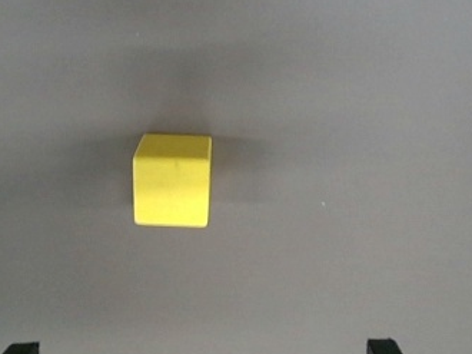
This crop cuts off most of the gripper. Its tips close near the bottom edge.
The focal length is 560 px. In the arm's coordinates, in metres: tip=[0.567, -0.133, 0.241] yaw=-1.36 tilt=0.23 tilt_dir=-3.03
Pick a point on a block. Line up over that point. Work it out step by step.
Block: pixel (173, 181)
Where the gripper would land: (229, 114)
Offset right in the picture: about -0.036 m
Offset up in the picture: about -0.030 m
Picture right, in the arm's axes = (cos(yaw), sin(yaw)) = (cos(-1.36), sin(-1.36)) = (0.209, -0.978)
Picture up, in the arm's axes = (-sin(yaw), cos(yaw)) = (0.978, 0.209)
Move = offset right * picture right + offset up * picture up = -0.036 * (0.209, -0.978) + (-0.030) * (0.978, 0.209) = (-0.037, 0.029) m
Target = tip + move = (0.567, -0.133) + (-0.037, 0.029) = (0.530, -0.104) m
Distance to move = sqrt((-0.037)^2 + 0.029^2) = 0.047 m
Lined up before moving (within 0.02 m)? 0.047 >= 0.02, so no
